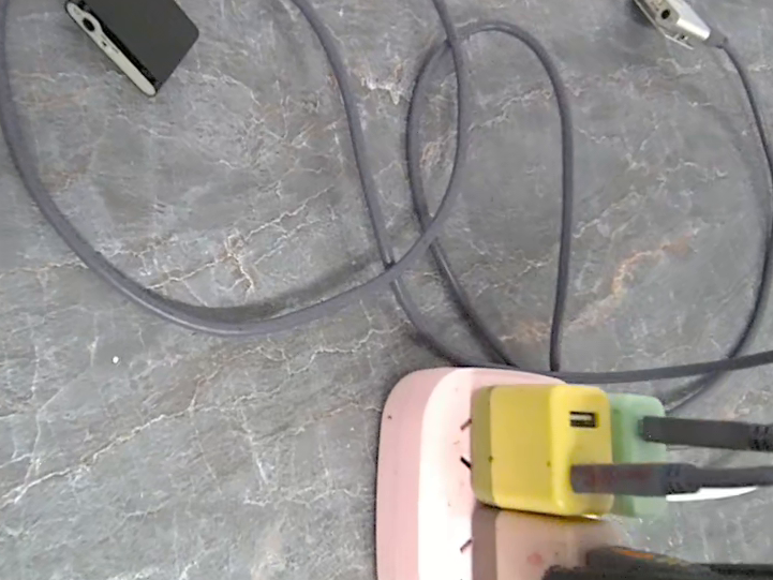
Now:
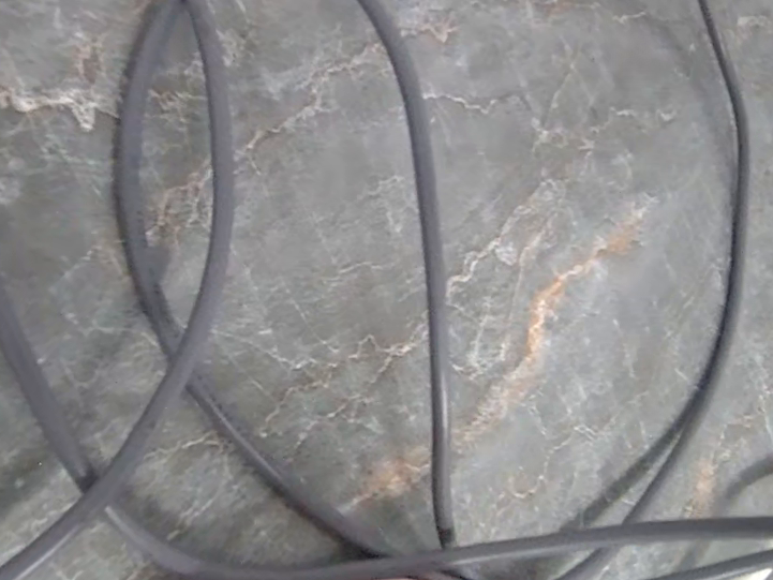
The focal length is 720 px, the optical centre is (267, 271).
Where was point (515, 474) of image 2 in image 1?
[597, 361]
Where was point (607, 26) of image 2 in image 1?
[683, 107]
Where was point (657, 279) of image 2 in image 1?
[704, 277]
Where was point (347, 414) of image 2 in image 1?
[504, 288]
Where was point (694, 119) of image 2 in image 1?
[741, 181]
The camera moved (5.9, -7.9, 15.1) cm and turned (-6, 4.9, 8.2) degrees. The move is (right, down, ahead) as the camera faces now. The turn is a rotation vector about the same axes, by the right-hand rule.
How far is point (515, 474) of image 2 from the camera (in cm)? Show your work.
Match in image 1: (597, 361)
Lens distortion: small, but non-square pixels can throw off triangulation
Depth by eye ≈ 22.8 cm
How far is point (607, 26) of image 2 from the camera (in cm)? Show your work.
Match in image 1: (683, 107)
Lens distortion: small, but non-square pixels can throw off triangulation
Depth by eye ≈ 28.7 cm
